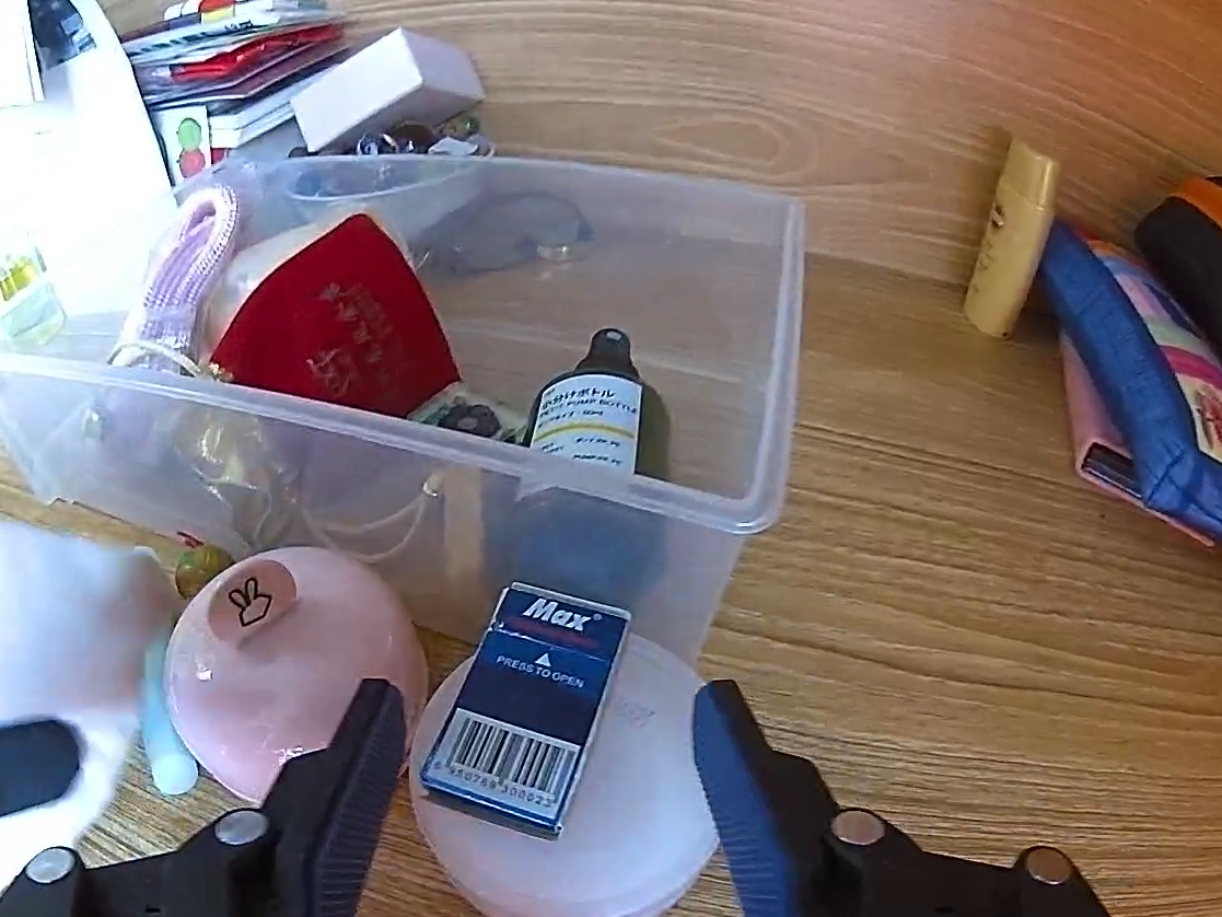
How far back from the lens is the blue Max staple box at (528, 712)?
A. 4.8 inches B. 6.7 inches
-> A
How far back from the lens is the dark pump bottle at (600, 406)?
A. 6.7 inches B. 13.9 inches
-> A
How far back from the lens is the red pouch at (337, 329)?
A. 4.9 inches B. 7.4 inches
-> B
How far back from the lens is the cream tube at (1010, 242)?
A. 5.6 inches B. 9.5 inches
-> B
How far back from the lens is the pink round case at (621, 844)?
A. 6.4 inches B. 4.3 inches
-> B
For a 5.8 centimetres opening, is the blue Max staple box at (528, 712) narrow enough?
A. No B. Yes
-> B
